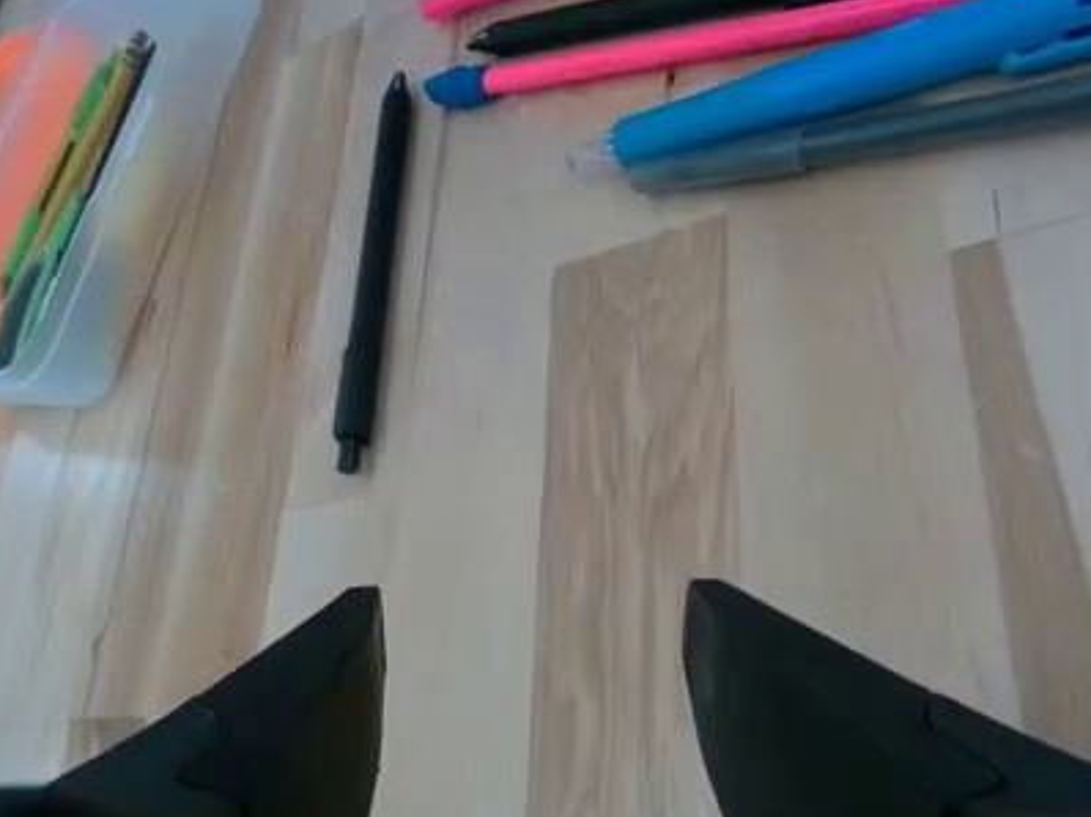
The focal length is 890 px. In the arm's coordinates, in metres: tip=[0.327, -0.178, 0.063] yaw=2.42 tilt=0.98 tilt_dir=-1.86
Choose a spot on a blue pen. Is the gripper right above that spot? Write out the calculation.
Blue pen: at (1086, 15)
Spot straight below the gripper: (729, 736)
Offset right in the image ~ 0.093 m
Offset up in the image ~ 0.119 m
Image right, in the arm's axes = (cos(yaw), sin(yaw)) = (cos(2.42), sin(2.42)) = (-0.751, 0.661)
Image up, in the arm's axes = (-sin(yaw), cos(yaw)) = (-0.661, -0.751)
Move = offset right * image right + offset up * image up = 0.093 * (-0.751, 0.661) + 0.119 * (-0.661, -0.751) = (-0.149, -0.028) m
Target = tip + move = (0.327, -0.178) + (-0.149, -0.028) = (0.178, -0.206) m
Length of the move = sqrt((-0.149)**2 + (-0.028)**2) = 0.152 m
Lined up (within 0.02 m)? 0.152 >= 0.02, so no
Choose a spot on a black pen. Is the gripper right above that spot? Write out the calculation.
Black pen: at (360, 371)
Spot straight below the gripper: (729, 736)
Offset right in the image ~ -0.088 m
Offset up in the image ~ 0.112 m
Image right, in the arm's axes = (cos(yaw), sin(yaw)) = (cos(2.42), sin(2.42)) = (-0.751, 0.661)
Image up, in the arm's axes = (-sin(yaw), cos(yaw)) = (-0.661, -0.751)
Move = offset right * image right + offset up * image up = -0.088 * (-0.751, 0.661) + 0.112 * (-0.661, -0.751) = (-0.008, -0.142) m
Target = tip + move = (0.327, -0.178) + (-0.008, -0.142) = (0.319, -0.320) m
Length of the move = sqrt((-0.008)**2 + (-0.142)**2) = 0.142 m
Lined up (within 0.02 m)? 0.142 >= 0.02, so no
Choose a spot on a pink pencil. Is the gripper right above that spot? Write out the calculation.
Pink pencil: at (464, 89)
Spot straight below the gripper: (729, 736)
Offset right in the image ~ -0.046 m
Offset up in the image ~ 0.195 m
Image right, in the arm's axes = (cos(yaw), sin(yaw)) = (cos(2.42), sin(2.42)) = (-0.751, 0.661)
Image up, in the arm's axes = (-sin(yaw), cos(yaw)) = (-0.661, -0.751)
Move = offset right * image right + offset up * image up = -0.046 * (-0.751, 0.661) + 0.195 * (-0.661, -0.751) = (-0.094, -0.177) m
Target = tip + move = (0.327, -0.178) + (-0.094, -0.177) = (0.233, -0.355) m
Length of the move = sqrt((-0.094)**2 + (-0.177)**2) = 0.200 m
Lined up (within 0.02 m)? 0.200 >= 0.02, so no
